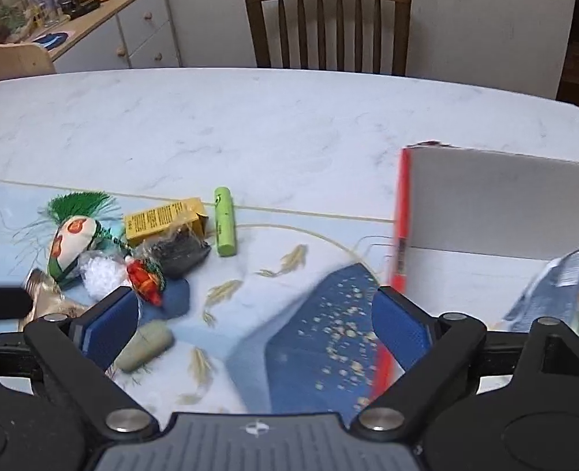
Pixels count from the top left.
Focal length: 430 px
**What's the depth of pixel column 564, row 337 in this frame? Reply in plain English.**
Pixel column 564, row 337 has a depth from the camera of 3.2 in.

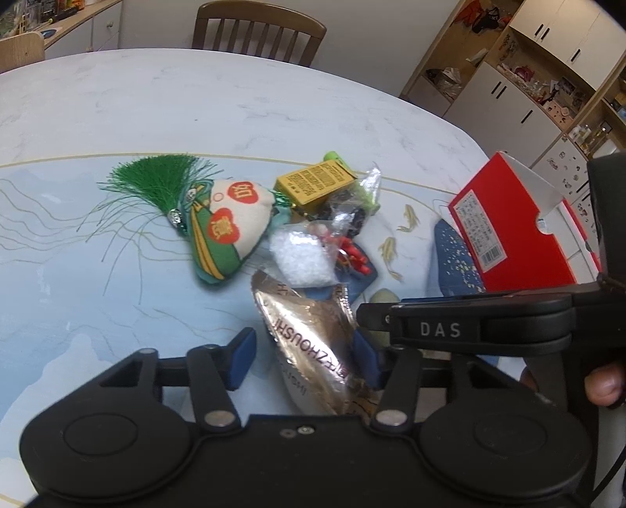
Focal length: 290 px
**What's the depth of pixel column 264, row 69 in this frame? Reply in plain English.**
Pixel column 264, row 69 has a depth from the camera of 15.6 in.

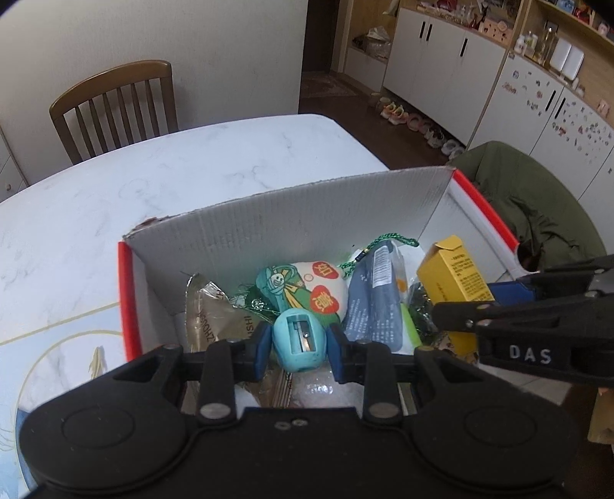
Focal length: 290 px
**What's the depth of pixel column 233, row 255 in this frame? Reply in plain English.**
Pixel column 233, row 255 has a depth from the camera of 8.4 in.

